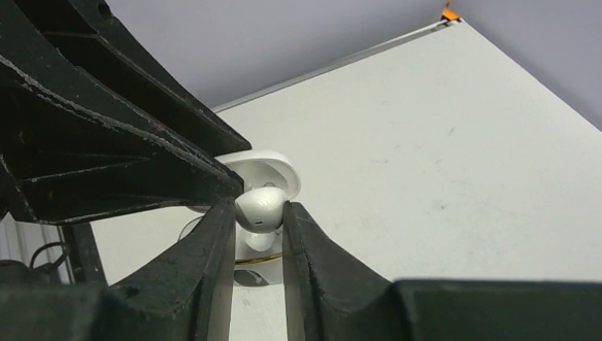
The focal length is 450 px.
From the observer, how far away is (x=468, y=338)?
3.3 centimetres

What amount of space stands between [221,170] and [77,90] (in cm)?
5.6

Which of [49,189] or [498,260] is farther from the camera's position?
[498,260]

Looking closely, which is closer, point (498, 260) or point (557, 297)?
point (557, 297)

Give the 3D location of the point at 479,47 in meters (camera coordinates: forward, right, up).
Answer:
(0.778, 0.303, 0.210)

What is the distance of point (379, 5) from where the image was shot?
763 millimetres

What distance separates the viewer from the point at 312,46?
2.473ft

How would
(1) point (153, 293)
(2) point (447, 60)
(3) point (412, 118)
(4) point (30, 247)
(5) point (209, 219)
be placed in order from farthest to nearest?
1. (2) point (447, 60)
2. (3) point (412, 118)
3. (4) point (30, 247)
4. (5) point (209, 219)
5. (1) point (153, 293)

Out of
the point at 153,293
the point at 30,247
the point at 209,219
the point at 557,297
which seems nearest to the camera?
the point at 557,297

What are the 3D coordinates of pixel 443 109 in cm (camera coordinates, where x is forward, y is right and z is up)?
(69.3, 21.5, 9.3)

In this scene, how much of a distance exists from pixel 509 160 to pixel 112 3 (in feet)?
1.842

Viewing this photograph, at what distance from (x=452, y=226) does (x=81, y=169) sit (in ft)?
1.655

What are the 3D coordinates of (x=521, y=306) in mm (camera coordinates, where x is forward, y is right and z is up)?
(34, 16, -10)

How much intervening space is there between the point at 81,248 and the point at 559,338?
59.5 cm

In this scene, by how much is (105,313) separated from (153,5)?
0.586m

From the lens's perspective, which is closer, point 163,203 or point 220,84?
point 163,203

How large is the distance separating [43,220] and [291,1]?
1.880 feet

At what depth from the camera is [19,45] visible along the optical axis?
0.121 metres

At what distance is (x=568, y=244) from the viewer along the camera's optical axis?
0.566 metres

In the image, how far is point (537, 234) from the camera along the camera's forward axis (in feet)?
1.879

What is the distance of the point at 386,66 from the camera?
0.748 metres

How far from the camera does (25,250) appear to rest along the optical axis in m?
0.542

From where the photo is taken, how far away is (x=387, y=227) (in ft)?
1.880
